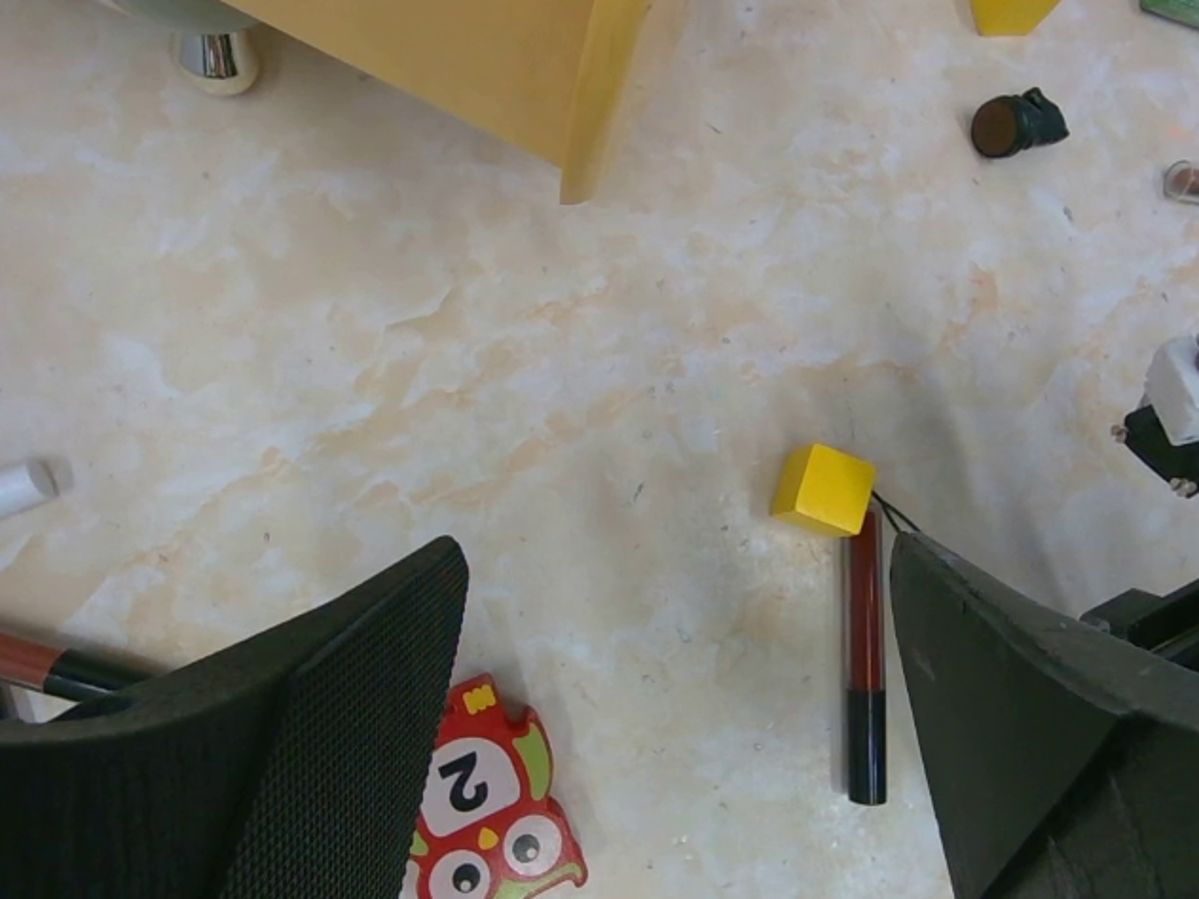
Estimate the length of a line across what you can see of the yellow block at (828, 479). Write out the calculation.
True span: about 2.9 cm
Opposite edges: (811, 529), (839, 450)
Apparent span = sqrt((839 - 811)^2 + (529 - 450)^2) = 84 px
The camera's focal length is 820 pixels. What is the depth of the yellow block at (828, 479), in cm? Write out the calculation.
Distance from the camera = focal length * true span / apparent span = 820 * 2.9 / 84 = 28.3 cm
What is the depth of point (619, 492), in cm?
28.8
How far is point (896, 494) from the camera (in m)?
0.311
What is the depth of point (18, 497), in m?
0.239
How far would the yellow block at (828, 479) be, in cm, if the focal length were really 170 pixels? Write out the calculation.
Distance from the camera = focal length * true span / apparent span = 170 * 2.9 / 84 = 5.9 cm
